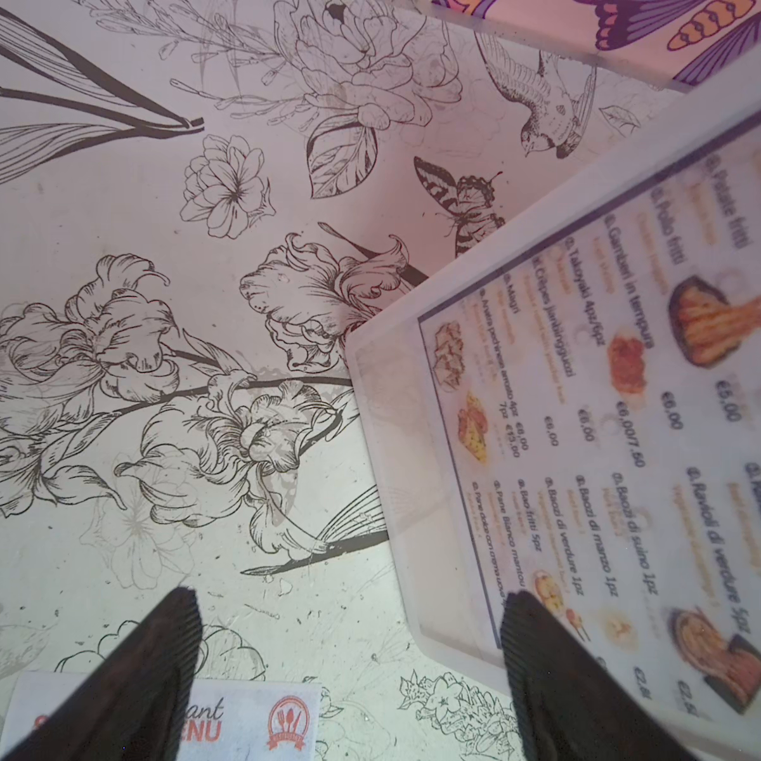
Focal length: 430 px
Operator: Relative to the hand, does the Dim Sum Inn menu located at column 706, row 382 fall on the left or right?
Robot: right
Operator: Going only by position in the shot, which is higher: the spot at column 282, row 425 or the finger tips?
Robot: The spot at column 282, row 425.
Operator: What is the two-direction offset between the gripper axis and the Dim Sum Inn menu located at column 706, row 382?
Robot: 8.8 cm to the right, then 3.8 cm up.
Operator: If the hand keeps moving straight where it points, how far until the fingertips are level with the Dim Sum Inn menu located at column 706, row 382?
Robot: Approx. 3.1 cm.
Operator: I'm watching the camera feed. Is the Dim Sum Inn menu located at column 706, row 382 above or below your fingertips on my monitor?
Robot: Above.
